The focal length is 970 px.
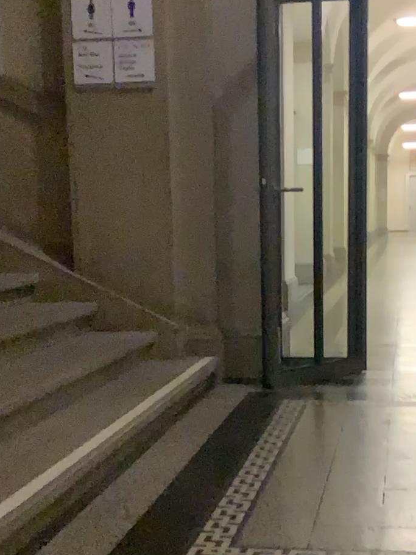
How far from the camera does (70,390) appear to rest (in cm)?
399

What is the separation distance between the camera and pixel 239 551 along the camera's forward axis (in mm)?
2591

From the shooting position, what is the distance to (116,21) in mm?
5145

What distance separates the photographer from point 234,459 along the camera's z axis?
3547 millimetres

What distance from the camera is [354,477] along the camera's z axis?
3275 mm

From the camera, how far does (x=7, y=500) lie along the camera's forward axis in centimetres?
261
